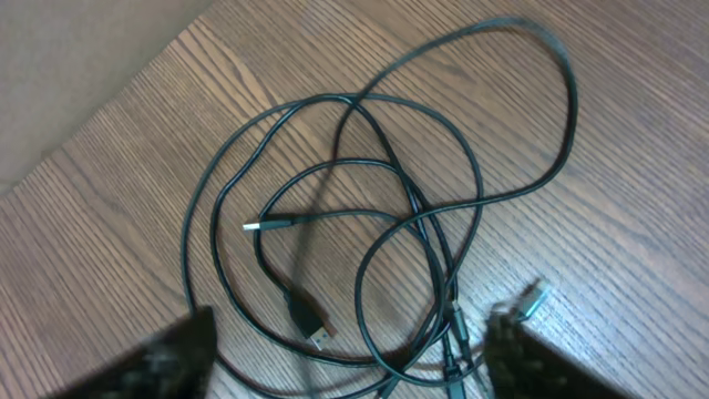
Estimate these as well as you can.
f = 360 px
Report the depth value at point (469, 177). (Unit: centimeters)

Somewhere near 27.2 cm.

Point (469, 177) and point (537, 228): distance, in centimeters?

The distance is about 6.1 cm.

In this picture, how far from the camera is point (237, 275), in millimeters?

It's roughly 285 mm from the lens.

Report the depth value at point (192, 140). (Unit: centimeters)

I'd say 30.9 cm.

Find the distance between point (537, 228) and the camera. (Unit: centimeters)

Depth: 26.0 cm.

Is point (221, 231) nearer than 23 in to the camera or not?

Yes

